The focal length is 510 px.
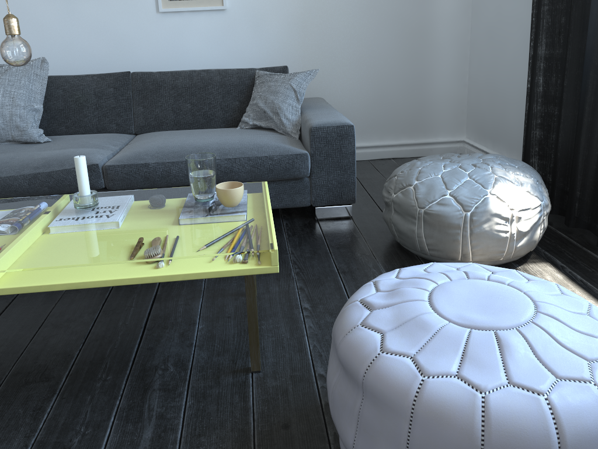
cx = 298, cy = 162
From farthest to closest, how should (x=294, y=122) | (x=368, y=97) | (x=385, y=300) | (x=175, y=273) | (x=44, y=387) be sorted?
(x=368, y=97) → (x=294, y=122) → (x=44, y=387) → (x=175, y=273) → (x=385, y=300)

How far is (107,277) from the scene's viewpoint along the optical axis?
4.14 ft

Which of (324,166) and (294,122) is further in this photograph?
(294,122)

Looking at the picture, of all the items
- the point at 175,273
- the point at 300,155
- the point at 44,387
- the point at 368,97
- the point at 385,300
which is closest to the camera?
the point at 385,300

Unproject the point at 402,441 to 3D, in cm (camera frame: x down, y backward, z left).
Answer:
(46, -86, -17)

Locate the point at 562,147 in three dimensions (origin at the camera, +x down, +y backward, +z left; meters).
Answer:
(-0.07, -2.35, -1.21)

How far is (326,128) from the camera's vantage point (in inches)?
96.1

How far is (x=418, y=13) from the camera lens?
3.50m

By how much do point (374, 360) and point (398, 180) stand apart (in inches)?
50.1

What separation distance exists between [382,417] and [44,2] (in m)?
3.26

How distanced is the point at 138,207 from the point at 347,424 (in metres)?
10.2

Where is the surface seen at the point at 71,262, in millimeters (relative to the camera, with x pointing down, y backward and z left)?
(1862, -9675, 4280)

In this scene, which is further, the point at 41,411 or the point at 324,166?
the point at 324,166

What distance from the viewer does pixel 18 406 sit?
1349 mm

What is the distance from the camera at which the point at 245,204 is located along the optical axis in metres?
11.2

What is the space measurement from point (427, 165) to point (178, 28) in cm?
202

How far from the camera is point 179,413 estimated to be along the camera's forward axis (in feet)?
4.27

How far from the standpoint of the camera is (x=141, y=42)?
132 inches

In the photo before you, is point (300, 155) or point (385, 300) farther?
point (300, 155)

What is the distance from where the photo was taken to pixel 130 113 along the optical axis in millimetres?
3056

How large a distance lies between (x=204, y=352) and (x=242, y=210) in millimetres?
9651

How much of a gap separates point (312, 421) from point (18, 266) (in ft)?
31.1

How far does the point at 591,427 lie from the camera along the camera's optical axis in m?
0.80
